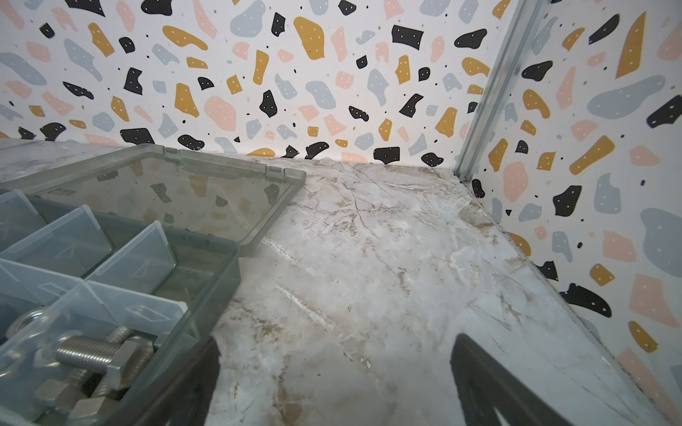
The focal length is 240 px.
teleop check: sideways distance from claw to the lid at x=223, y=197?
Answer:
left by 6 inches
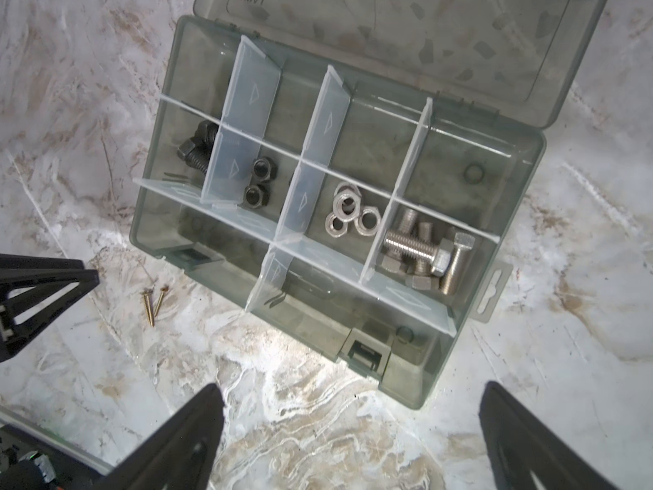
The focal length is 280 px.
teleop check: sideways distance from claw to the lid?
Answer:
right by 4 inches
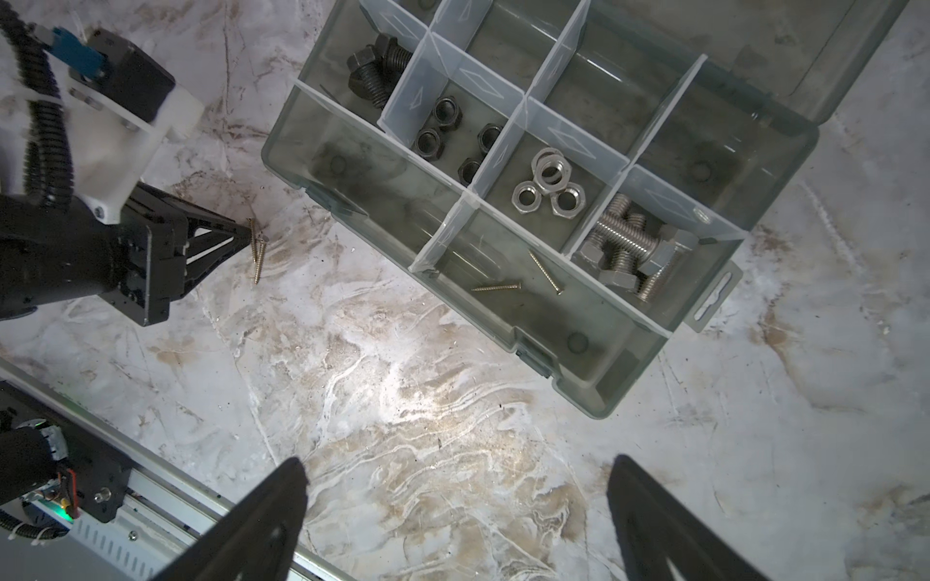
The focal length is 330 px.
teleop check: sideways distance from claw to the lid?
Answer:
right by 9 inches
